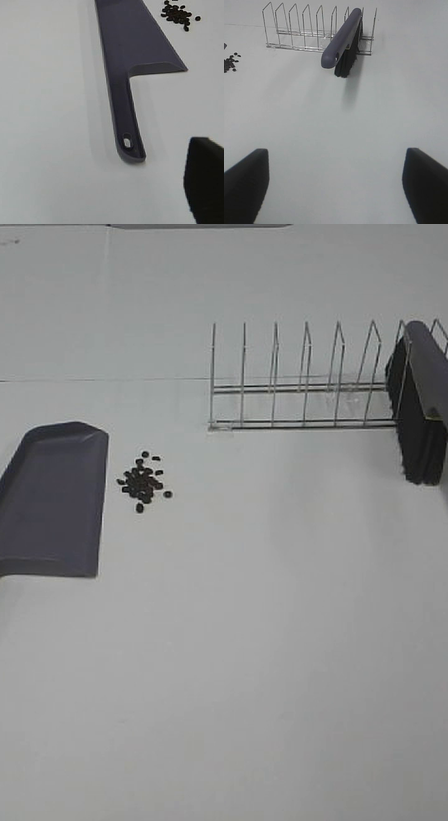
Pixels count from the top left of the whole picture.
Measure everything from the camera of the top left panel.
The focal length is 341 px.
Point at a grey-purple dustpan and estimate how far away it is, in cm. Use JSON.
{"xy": [129, 55], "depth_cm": 50.4}
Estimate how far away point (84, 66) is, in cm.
49.6
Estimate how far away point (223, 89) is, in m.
0.456
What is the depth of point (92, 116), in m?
0.438
